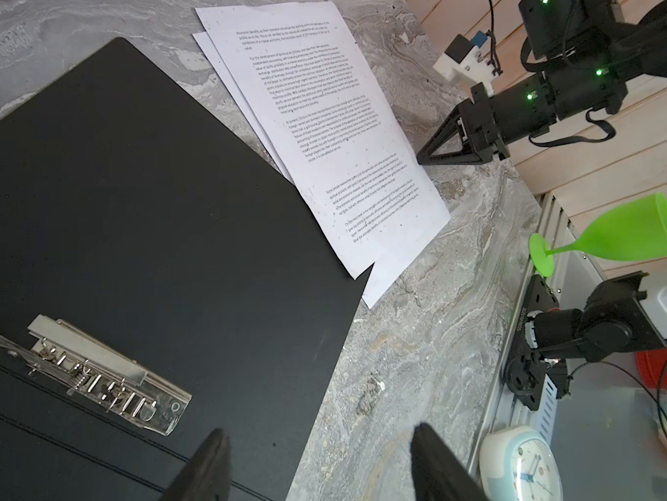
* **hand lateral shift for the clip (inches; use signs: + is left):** 5.9
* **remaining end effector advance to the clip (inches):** 3.9
